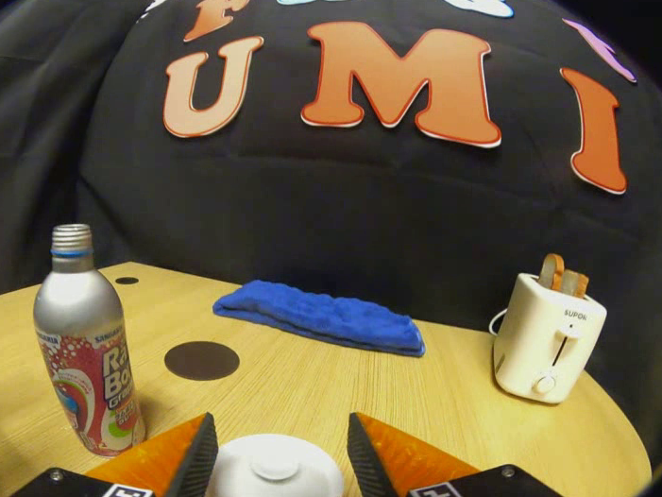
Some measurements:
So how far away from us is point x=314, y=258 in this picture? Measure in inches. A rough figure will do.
I'd say 23 in.

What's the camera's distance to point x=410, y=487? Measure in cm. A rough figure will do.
The depth is 7 cm.

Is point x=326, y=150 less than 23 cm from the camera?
no

